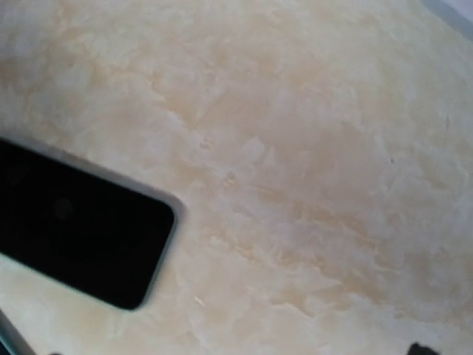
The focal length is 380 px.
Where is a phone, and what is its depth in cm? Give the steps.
Pixel: (92, 233)
Opposite edges: (51, 277), (91, 174)
Size in the image = √((91 − 51)² + (277 − 174)²) = 110 px
Real size ≈ 6.8 cm
Distance from the camera = focal length × real size / size in the image = 380 × 6.8 / 110 = 23.5 cm
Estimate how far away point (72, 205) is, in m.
0.223
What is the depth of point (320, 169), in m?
0.244
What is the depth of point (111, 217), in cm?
22.2
